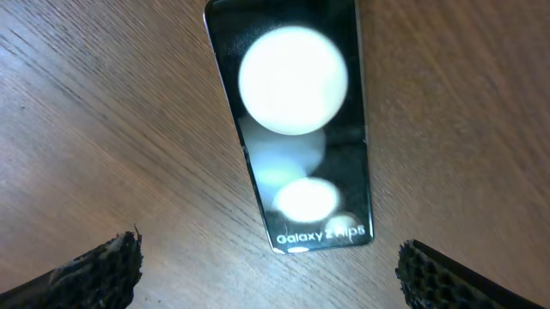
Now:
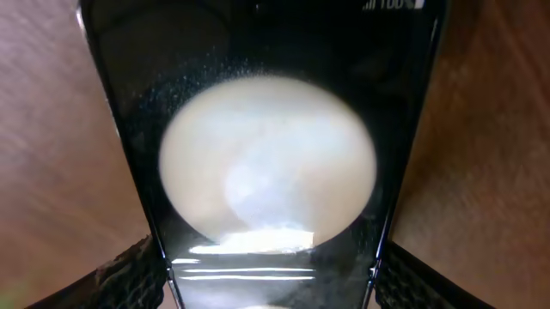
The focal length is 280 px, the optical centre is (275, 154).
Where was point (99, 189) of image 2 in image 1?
[199, 136]
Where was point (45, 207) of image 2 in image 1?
[156, 153]
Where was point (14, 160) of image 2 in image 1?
[146, 119]
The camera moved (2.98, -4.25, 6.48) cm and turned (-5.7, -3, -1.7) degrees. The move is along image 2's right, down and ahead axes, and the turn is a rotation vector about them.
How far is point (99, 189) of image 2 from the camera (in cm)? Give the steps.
In image 1: (199, 136)
Lens distortion: small
Without the rotation = (199, 136) rotated by (5.7, 3, 1.7) degrees = (215, 106)
Disparity in x = 215 - 99 = 116 px
Pixels from centre = 215 - 275 = -60 px
Depth = (focal length · move right - pixels from centre · move ahead) / disparity = (280 · 2.98 - (-60) · 6.48) / 116 = (834.4 - (-388.8)) / 116 = 1223.2 / 116 = 10.5 cm
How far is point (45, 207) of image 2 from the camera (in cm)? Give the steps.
In image 1: (156, 153)
Lens distortion: small
Without the rotation = (156, 153) rotated by (5.7, 3, 1.7) degrees = (173, 122)
Disparity in x = 173 - 45 = 128 px
Pixels from centre = 173 - 275 = -102 px
Depth = (focal length · move right - pixels from centre · move ahead) / disparity = (280 · 2.98 - (-102) · 6.48) / 128 = (834.4 - (-660.96)) / 128 = 1495.36 / 128 = 11.7 cm
